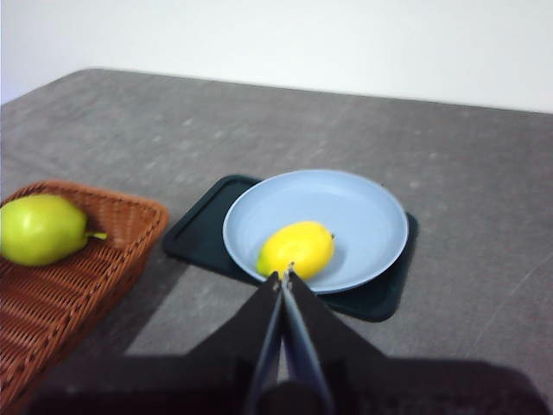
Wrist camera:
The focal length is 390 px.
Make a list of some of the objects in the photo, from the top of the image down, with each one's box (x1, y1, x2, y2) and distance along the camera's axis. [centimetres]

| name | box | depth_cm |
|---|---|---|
| light blue plate | [223, 169, 408, 293] | 44.4 |
| black tray | [162, 176, 417, 322] | 45.8 |
| brown woven basket | [0, 181, 168, 414] | 37.5 |
| green pear | [0, 195, 106, 266] | 38.4 |
| yellow lemon | [256, 221, 334, 279] | 36.5 |

